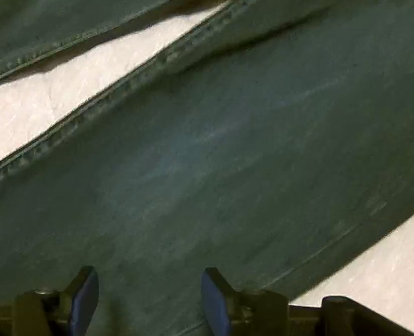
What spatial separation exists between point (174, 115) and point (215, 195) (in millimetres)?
70

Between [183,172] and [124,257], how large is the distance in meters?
0.069

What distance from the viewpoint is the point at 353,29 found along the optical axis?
0.307m

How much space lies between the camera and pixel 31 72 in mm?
308

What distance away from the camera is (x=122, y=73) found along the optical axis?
0.305 meters

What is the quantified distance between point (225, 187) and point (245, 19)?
15.3 centimetres

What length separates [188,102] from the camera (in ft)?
0.921

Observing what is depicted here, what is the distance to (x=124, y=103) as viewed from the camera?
27.9cm

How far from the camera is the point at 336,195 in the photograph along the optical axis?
0.250m

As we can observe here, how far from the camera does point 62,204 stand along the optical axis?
9.84 inches

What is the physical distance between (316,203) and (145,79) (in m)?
0.156

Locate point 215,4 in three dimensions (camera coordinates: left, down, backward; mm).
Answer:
(-12, -158, -339)

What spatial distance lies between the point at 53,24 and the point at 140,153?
18.0 centimetres

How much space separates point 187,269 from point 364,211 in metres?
0.129

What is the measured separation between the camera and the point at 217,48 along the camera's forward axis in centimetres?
29.7

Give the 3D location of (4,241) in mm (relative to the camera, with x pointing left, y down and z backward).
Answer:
(145, 51, -238)

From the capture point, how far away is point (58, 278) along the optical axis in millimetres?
230

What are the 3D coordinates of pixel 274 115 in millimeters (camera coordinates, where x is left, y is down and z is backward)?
(-50, -39, -273)
